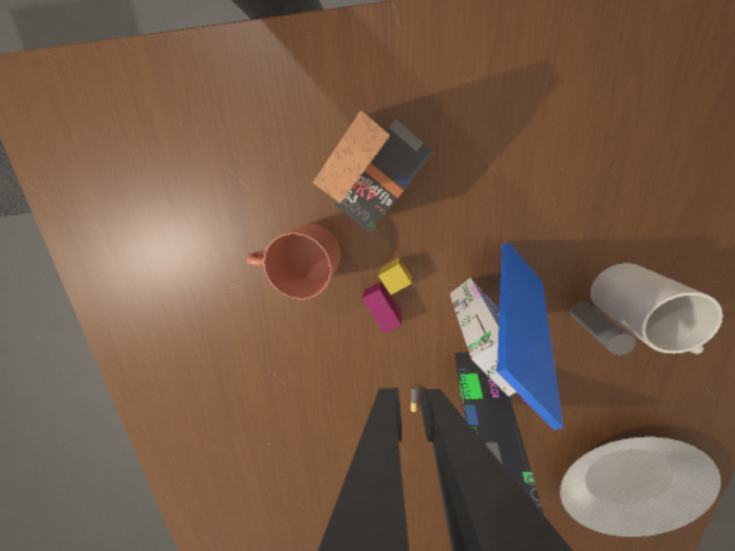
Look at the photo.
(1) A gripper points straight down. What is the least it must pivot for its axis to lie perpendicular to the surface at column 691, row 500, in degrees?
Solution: 27
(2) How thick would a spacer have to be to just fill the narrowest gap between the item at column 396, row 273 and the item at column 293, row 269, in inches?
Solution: 2
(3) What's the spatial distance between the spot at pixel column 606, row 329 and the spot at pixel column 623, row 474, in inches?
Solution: 13
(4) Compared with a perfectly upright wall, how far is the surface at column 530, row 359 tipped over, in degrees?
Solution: 21
